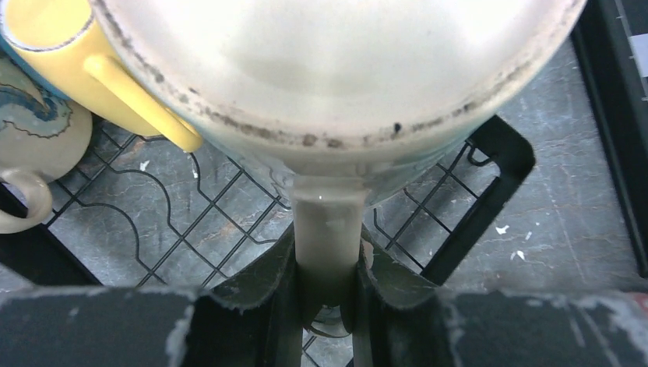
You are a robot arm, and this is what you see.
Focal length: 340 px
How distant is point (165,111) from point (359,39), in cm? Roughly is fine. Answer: 19 cm
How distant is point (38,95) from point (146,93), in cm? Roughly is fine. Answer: 9 cm
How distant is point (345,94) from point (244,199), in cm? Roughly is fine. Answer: 24 cm
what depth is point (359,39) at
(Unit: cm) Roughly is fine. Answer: 6 cm
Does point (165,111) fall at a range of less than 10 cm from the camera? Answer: no
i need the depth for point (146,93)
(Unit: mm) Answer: 208 mm
